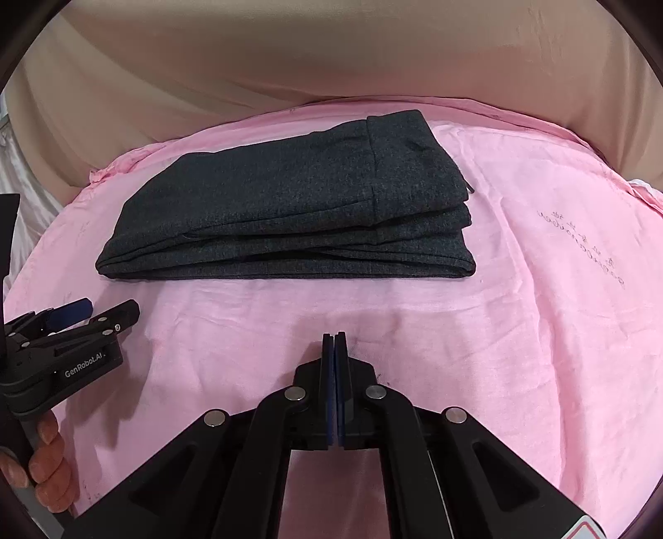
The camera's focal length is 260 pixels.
range to the surface at (488, 146) ... 0.20 m
range to the beige cloth backdrop at (289, 62) ... 0.22 m
range to the surface at (334, 315) ... 0.12 m
range to the surface at (301, 438) ... 0.06 m
range to the surface at (376, 398) ... 0.07 m
